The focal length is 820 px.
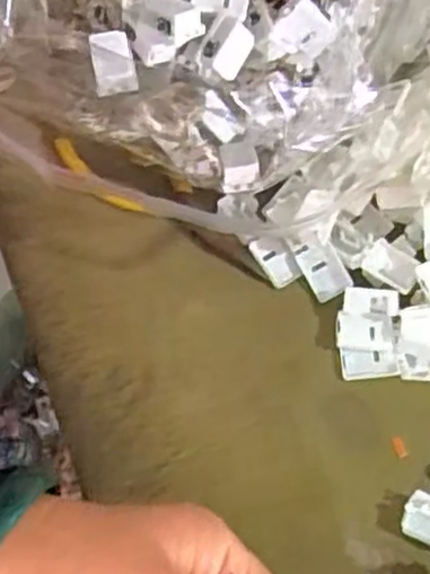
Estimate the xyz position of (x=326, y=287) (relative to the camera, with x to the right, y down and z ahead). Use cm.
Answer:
(5.6, 0.0, 40.6)

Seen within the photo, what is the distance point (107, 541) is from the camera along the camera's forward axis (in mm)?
266

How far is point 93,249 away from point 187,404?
3.56 inches

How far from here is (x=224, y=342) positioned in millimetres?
394

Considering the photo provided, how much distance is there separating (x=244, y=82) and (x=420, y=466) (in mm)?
196

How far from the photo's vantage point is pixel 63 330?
38.6 cm

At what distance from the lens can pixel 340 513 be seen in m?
0.367

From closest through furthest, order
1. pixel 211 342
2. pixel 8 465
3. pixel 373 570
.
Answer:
pixel 8 465 → pixel 373 570 → pixel 211 342

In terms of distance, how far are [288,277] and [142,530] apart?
173mm

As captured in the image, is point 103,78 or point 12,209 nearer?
point 103,78

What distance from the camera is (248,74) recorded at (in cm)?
38.1

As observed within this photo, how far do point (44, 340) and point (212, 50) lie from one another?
15.4 centimetres

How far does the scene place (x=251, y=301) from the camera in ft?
1.333

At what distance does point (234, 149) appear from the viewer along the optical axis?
39.2 centimetres

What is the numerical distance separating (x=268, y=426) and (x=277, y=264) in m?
0.082

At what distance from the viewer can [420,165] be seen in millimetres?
380

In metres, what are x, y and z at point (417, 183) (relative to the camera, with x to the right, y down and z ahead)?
(0.096, -0.050, 0.384)

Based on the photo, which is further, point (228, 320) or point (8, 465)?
point (228, 320)

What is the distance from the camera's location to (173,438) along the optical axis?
14.68 inches

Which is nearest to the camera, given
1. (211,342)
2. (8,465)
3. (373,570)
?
(8,465)

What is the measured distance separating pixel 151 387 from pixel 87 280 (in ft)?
0.204

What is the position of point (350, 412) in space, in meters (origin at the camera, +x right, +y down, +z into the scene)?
(0.064, 0.059, 0.387)
